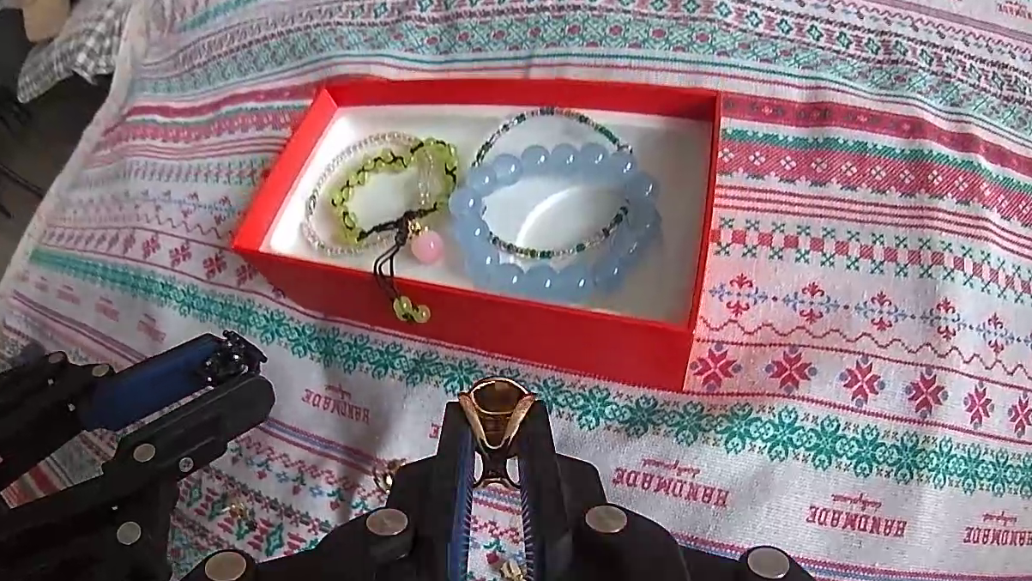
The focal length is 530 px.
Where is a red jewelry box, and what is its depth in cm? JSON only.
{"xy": [573, 338], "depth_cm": 16.3}
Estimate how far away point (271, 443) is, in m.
0.22
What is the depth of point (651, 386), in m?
0.18
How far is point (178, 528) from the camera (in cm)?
20.6
